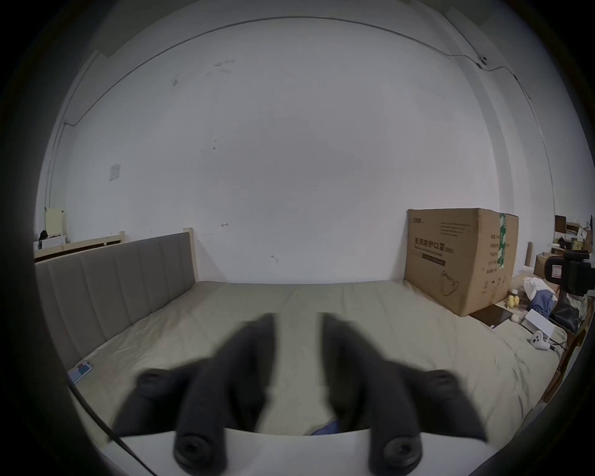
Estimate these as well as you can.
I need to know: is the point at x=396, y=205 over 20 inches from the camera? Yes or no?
Yes
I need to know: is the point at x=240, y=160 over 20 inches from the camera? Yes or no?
Yes
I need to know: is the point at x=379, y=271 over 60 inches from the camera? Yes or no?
No
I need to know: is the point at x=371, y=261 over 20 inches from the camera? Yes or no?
Yes
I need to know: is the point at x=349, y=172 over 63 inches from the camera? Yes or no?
No
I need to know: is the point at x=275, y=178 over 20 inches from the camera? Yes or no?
Yes
